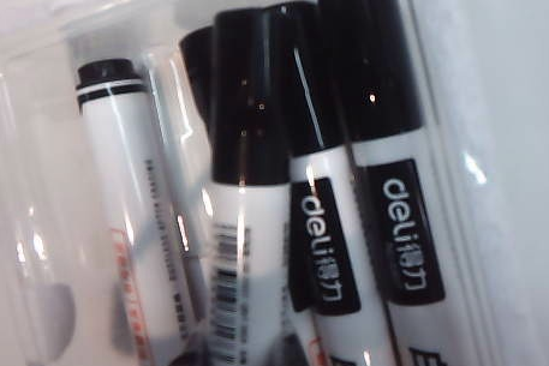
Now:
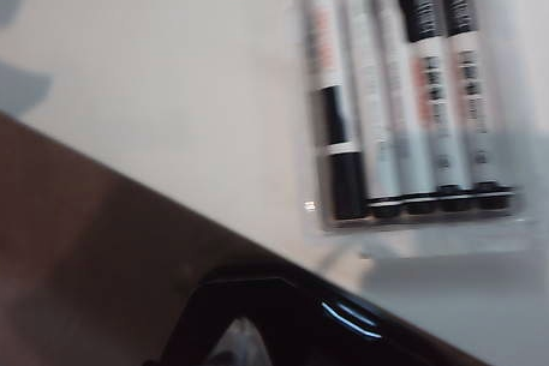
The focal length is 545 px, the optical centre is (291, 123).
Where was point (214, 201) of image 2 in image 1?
out of view
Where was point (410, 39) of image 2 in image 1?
[309, 303]
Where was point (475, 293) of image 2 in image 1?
out of view
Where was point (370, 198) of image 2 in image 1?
out of view
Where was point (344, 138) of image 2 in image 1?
out of view
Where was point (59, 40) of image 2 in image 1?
out of view
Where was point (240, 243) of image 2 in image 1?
out of view
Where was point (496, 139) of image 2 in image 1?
out of view
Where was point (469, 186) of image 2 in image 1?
out of view
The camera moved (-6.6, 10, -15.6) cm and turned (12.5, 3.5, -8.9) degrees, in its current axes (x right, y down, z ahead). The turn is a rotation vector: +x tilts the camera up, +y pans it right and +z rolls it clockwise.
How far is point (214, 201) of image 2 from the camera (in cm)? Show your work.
Match in image 1: out of view, so can't triangulate
Depth by eye ≈ 28.7 cm
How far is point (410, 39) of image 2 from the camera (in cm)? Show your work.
Match in image 1: (309, 303)
Lens distortion: small
Without the rotation = (309, 303) rotated by (-12.5, -3.5, 8.9) degrees = (235, 446)
Shift in y = 446 - 39 = 407 px
Pixels from centre = 446 - 123 = 323 px
Depth = (focal length · move down - pixels from centre · move ahead) / shift = (545 · 10 - 323 · (-15.6)) / 407 = (5450 - (-5038.8)) / 407 = 10488.8 / 407 = 25.8 cm
